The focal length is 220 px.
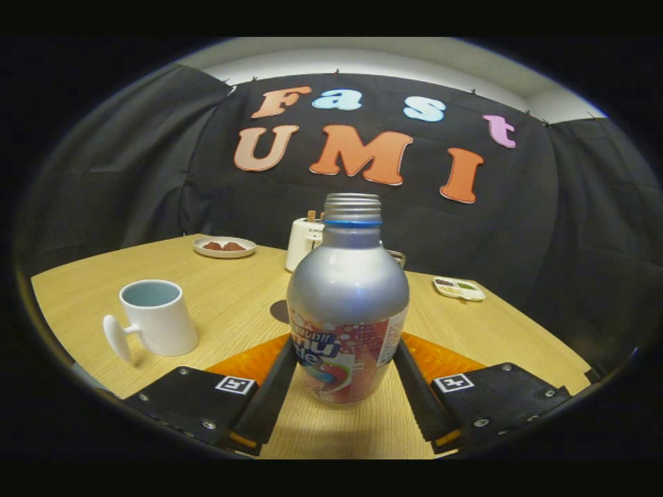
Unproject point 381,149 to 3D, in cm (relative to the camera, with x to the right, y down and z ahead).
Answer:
(18.7, -43.4, 75.2)

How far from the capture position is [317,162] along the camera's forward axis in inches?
32.00

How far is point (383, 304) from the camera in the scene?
0.098 m

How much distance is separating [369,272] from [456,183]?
817 mm

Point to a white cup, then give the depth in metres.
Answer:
(159,319), 0.161 metres

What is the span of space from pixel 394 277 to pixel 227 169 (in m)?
1.048

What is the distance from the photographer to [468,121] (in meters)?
0.637

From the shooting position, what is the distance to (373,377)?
11.8 centimetres

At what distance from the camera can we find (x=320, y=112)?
0.767 metres

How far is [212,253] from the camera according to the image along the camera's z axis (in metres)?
0.594

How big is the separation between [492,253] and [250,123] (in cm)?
125.0

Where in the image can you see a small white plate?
(224, 247)

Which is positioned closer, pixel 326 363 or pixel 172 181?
pixel 326 363

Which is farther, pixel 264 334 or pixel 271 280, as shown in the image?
pixel 271 280

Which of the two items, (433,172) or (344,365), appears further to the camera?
(433,172)

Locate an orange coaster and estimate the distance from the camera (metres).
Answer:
[244,364], 0.097 metres

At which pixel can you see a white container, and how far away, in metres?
(303,244), 0.592 metres

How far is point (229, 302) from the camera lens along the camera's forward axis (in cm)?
36.5

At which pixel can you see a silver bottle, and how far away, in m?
[347,304], 0.095 m

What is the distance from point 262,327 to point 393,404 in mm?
228

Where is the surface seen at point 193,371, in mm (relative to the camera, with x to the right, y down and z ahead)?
(-65, 64, 71)

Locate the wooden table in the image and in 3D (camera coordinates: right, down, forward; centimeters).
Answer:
[222, 290], at (-22.5, 9.7, 40.9)

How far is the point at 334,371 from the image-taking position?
10.8 centimetres
